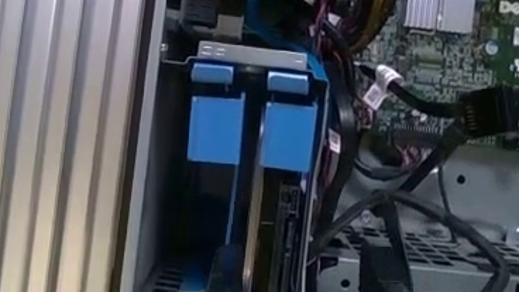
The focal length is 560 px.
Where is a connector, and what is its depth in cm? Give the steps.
Position in the image: (484, 109)
Edges: (483, 89), (492, 134)
Size in the image = sqrt((492 - 483)^2 + (134 - 89)^2) = 46 px
Real size ≈ 1.3 cm
Distance = focal length * real size / size in the image = 560 * 1.3 / 46 = 15.8 cm
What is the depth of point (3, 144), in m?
0.373
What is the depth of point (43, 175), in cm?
37.5
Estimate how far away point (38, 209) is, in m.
0.375
